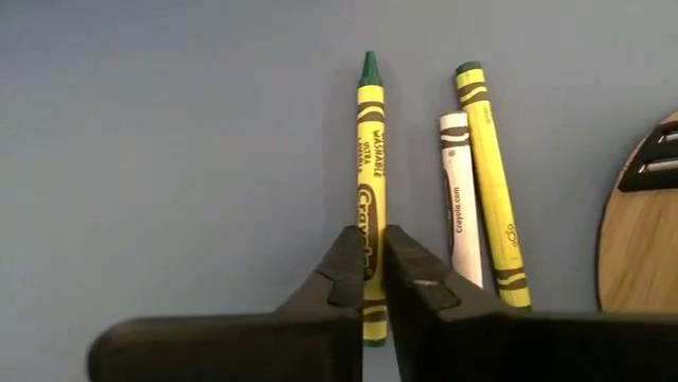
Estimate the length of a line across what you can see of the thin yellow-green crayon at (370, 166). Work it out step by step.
Physical span ≈ 9.1 cm
Edges: (370, 51), (372, 345)
Span in pixels = √((372 − 370)² + (345 − 51)²) = 294 px
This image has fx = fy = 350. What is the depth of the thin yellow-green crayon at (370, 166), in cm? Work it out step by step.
Depth = focal length × physical span / span in pixels = 350 × 9.1 / 294 = 10.8 cm
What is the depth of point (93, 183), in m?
0.107
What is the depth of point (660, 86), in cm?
12.3
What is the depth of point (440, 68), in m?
0.118
